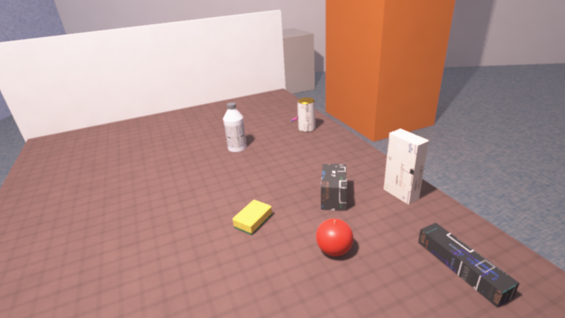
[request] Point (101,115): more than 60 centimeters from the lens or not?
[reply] Yep.
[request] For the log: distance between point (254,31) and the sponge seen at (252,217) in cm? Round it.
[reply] ~109 centimeters.
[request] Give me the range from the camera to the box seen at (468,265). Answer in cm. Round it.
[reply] ~66 centimeters.
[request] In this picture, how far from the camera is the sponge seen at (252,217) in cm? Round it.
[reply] ~84 centimeters.
